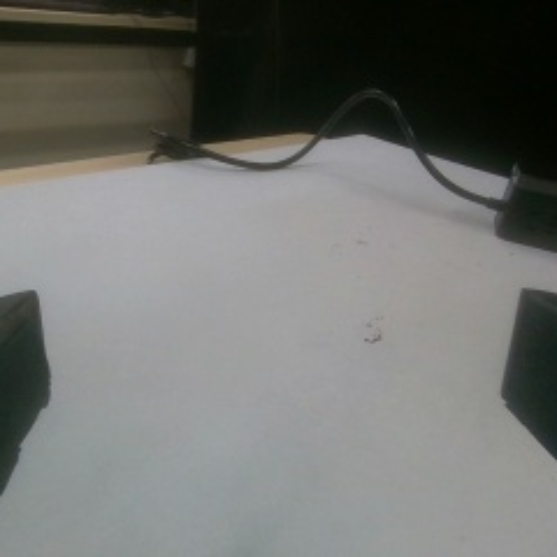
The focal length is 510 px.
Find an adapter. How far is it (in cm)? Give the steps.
Pixel: (541, 219)
Opposite edges: (535, 244), (555, 182)
Size in pixels = √((555 − 535)² + (244 − 182)²) = 65 px
Real size ≈ 5.1 cm
Distance = focal length × real size ÷ size in pixels = 510 × 5.1 ÷ 65 = 40.0 cm
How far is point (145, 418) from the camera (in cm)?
20.8
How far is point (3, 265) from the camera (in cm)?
30.4
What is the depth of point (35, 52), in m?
1.382
